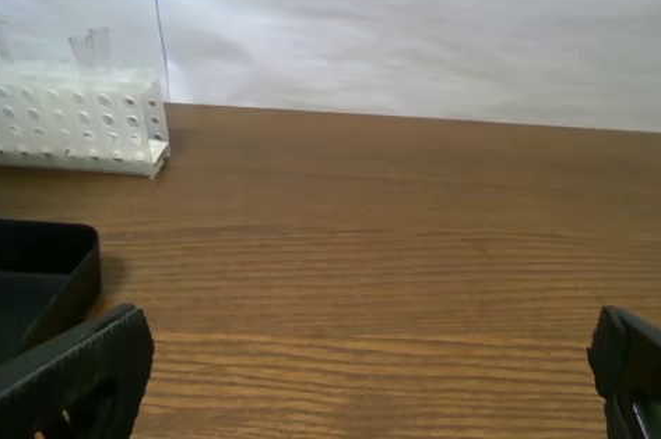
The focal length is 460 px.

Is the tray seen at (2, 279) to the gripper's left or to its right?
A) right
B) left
B)
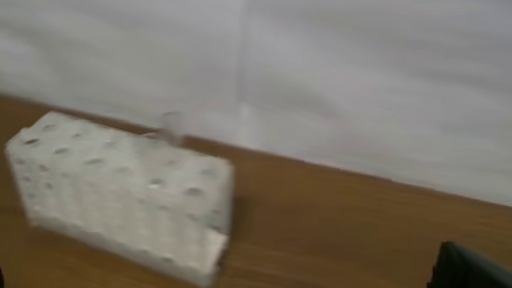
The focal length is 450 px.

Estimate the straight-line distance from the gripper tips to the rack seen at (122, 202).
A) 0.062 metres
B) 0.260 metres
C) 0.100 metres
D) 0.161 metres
B)
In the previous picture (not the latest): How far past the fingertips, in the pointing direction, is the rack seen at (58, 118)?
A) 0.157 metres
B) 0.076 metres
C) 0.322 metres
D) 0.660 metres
C)
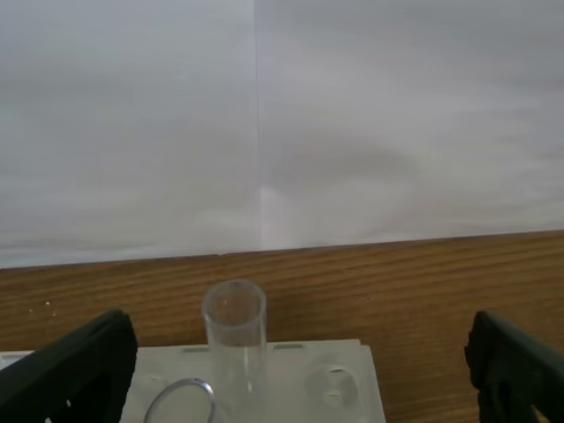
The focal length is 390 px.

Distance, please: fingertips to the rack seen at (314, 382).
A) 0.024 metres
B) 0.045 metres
B)
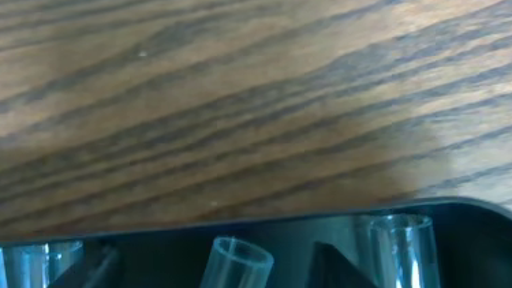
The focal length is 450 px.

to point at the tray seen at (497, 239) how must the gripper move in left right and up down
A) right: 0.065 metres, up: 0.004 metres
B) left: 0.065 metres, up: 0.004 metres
A)
